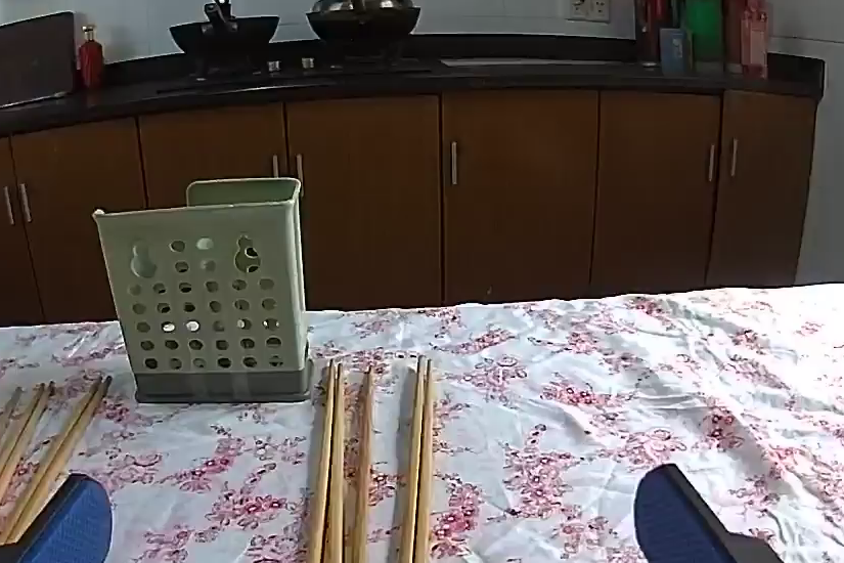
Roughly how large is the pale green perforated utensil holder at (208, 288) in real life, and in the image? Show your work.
Real size: about 15.6 cm
Edge pixels: (196, 182), (209, 401)
Size in the image = sqrt((209 - 196)^2 + (401 - 182)^2) = 219 px
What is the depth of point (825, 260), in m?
1.558
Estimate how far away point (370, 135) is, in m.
1.524
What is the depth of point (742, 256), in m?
1.678
